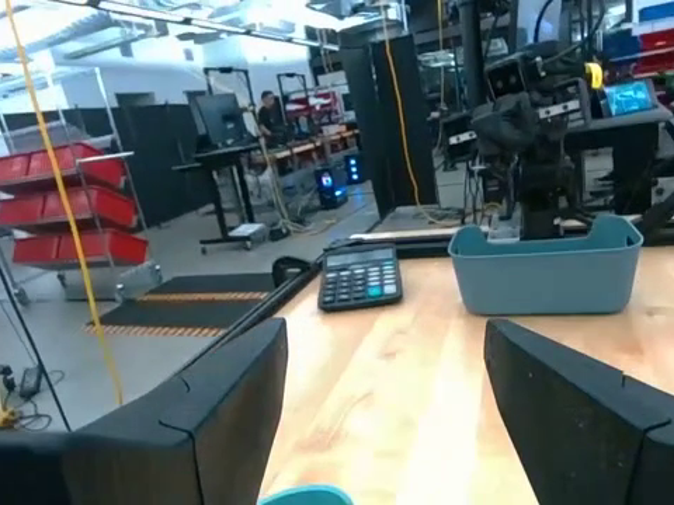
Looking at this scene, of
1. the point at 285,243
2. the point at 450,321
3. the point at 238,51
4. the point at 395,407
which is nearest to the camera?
the point at 395,407

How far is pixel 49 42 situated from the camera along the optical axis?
4.669 meters

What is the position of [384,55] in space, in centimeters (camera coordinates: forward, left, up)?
(435.8, -45.3, 189.5)

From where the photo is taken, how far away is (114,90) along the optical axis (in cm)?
474.8

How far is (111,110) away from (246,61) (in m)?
1.722

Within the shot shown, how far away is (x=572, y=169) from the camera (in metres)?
0.661

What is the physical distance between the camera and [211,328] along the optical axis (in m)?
2.967

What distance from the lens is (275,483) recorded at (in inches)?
13.33

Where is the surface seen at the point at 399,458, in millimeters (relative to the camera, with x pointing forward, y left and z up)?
(340, -47, -156)

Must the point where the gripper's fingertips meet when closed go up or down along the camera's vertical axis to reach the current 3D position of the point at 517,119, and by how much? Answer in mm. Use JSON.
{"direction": "up", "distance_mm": 174}

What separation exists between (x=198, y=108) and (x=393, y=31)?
6.900 feet

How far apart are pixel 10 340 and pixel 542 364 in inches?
158.19

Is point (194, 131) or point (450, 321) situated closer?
point (450, 321)

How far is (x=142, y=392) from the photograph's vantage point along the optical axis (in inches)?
92.36

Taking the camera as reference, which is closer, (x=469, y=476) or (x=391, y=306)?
(x=469, y=476)

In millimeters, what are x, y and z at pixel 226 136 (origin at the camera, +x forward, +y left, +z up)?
(4999, 1195, 1259)

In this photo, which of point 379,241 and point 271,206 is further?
point 271,206

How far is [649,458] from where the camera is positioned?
0.185ft

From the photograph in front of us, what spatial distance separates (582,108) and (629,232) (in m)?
0.151

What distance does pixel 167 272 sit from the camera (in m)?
4.464

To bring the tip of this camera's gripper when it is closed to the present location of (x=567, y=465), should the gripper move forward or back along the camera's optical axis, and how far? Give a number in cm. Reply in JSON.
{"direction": "back", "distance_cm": 3.4}

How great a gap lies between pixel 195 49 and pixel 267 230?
217.8cm

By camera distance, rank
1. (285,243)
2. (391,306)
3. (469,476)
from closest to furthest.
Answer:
(469,476) < (391,306) < (285,243)

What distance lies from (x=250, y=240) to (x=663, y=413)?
5.022m

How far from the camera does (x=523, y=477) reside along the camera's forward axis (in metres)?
0.298

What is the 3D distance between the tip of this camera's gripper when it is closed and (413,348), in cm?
39.9

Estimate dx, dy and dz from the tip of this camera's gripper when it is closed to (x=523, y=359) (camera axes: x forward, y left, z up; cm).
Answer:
(-2.0, -2.3, -0.1)
